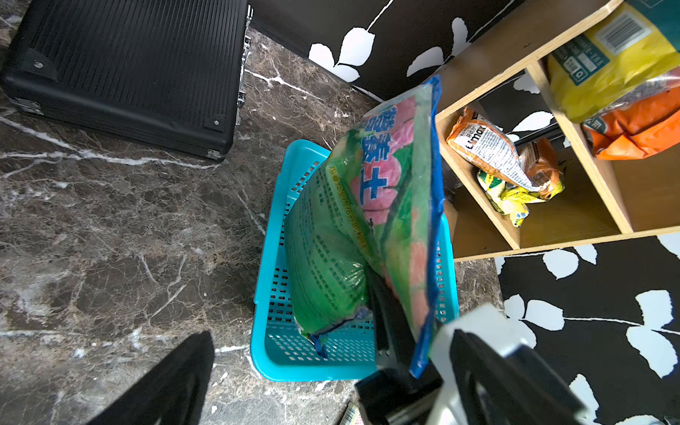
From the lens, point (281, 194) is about 29.6 centimeters away.
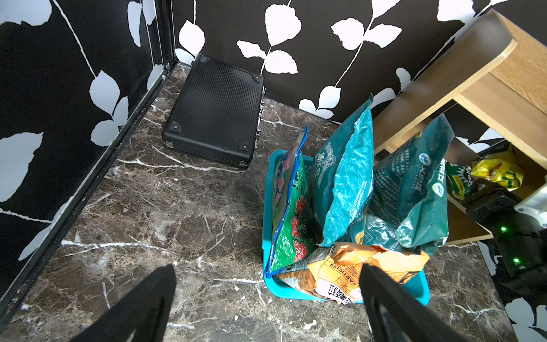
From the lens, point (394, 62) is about 53.1 centimeters away.
